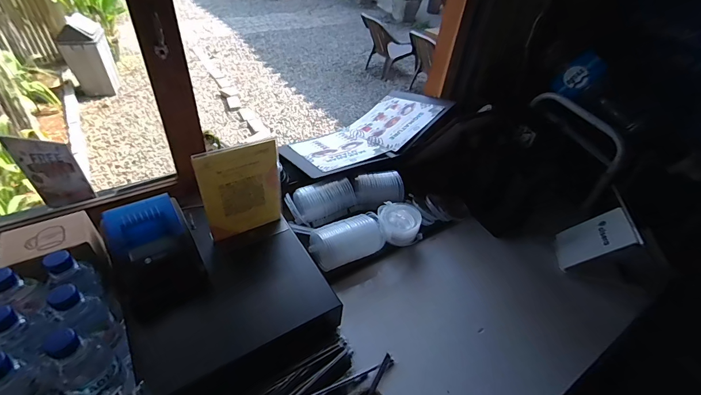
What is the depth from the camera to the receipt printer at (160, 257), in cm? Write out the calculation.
Opposite edges: (128, 204), (171, 306)
Real span across the line of sight ≈ 19.7 cm
Span in pixels = sqrt((171 - 128)^2 + (306 - 204)^2) = 111 px
Focal length ≈ 340 px
Distance from the camera = focal length * real span / span in pixels = 340 * 19.7 / 111 = 60.3 cm
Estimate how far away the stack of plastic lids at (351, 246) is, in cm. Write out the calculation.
Opposite edges: (310, 254), (380, 227)
Real span across the line of sight ≈ 17.1 cm
Span in pixels = sqrt((380 - 310)^2 + (254 - 227)^2) = 75 px
Distance from the camera = focal length * real span / span in pixels = 340 * 17.1 / 75 = 77.5 cm
